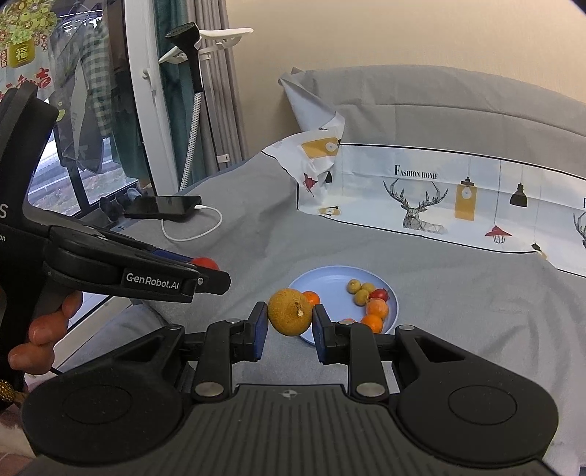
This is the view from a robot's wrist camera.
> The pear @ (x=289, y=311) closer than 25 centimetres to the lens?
yes
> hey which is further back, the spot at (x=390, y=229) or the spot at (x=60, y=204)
the spot at (x=60, y=204)
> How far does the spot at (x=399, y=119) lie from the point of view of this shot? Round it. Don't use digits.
sixty-six centimetres
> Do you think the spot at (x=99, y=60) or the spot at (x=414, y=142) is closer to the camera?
the spot at (x=414, y=142)
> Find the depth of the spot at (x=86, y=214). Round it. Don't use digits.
two hundred four centimetres
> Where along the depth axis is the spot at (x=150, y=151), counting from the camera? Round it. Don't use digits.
one hundred seven centimetres
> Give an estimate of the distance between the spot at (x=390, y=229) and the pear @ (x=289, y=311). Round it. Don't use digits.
sixty-one centimetres
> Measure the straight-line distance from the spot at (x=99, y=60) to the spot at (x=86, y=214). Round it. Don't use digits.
one hundred fifty-nine centimetres
